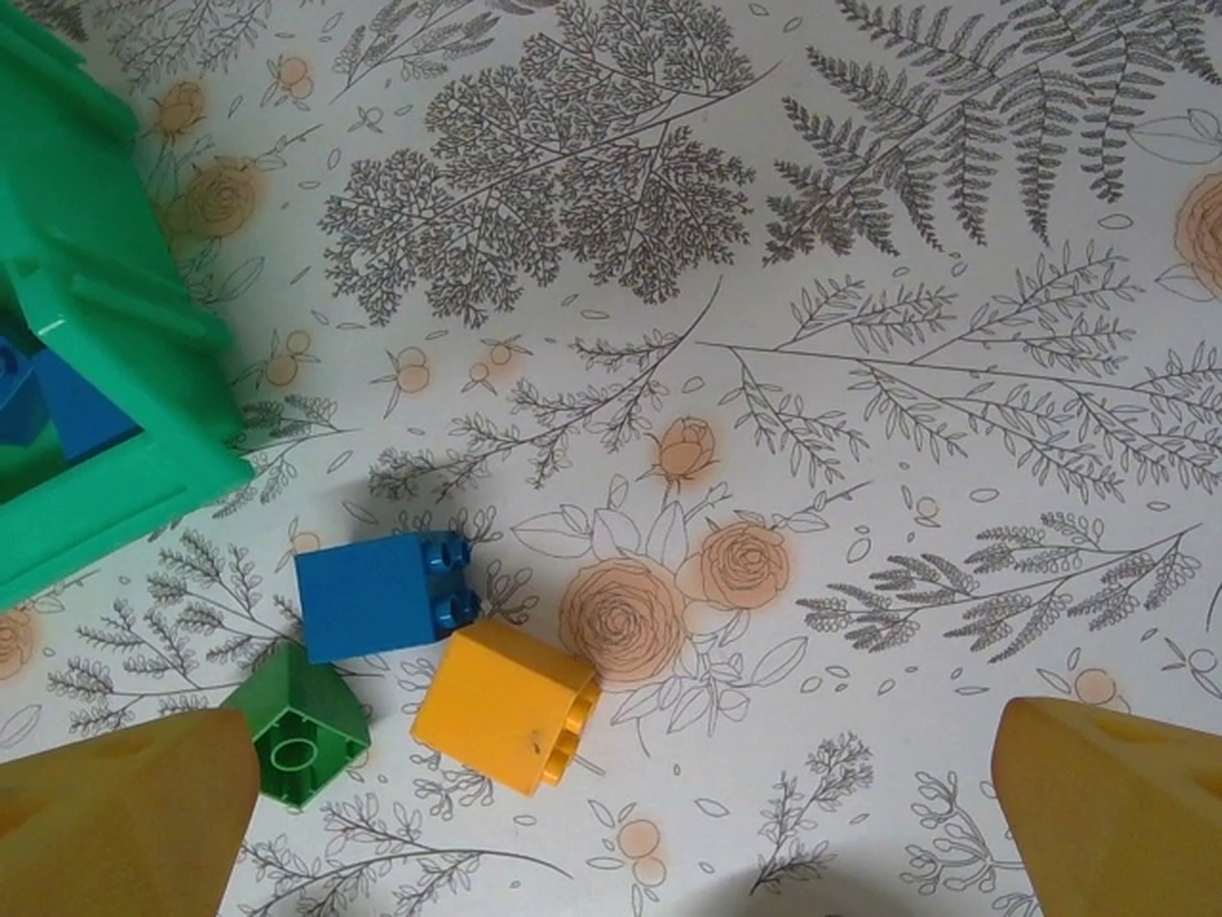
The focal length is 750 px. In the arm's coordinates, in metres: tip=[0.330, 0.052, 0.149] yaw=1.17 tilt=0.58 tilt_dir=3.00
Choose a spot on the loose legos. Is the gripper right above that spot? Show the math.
Loose legos: at (505, 703)
Where the gripper would land: (694, 627)
Offset right in the image ≈ -0.050 m
Offset up in the image ≈ -0.018 m
Image right, in the arm's axes = (cos(yaw), sin(yaw)) = (cos(1.17), sin(1.17)) = (0.390, 0.921)
Image up, in the arm's axes = (-sin(yaw), cos(yaw)) = (-0.921, 0.390)
Move = offset right · image right + offset up · image up = -0.050 · (0.390, 0.921) + (-0.018) · (-0.921, 0.390) = (-0.003, -0.053) m
Goal = tip + move = (0.330, 0.052) + (-0.003, -0.053) = (0.327, -0.001) m
Length of the move = √((-0.003)² + (-0.053)²) = 0.053 m
Lined up (within 0.02 m)? 0.053 ≥ 0.02, so no
